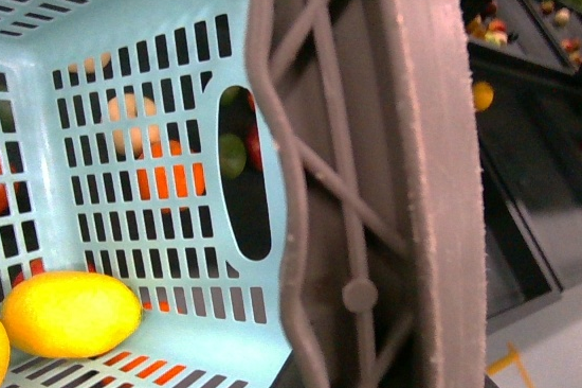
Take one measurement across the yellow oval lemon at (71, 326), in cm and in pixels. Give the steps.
Real span: about 5.5 cm
Endpoints: (71, 270), (71, 358)
Span in pixels = 358 - 270 = 88 px
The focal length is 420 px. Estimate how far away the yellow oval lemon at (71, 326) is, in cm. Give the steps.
Depth = focal length * real span / span in pixels = 420 * 5.5 / 88 = 26.2 cm
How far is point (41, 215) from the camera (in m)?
0.295
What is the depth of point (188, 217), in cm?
28.6
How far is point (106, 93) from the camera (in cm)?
27.6
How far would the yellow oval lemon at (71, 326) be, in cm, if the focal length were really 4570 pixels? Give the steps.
Depth = focal length * real span / span in pixels = 4570 * 5.5 / 88 = 285.6 cm
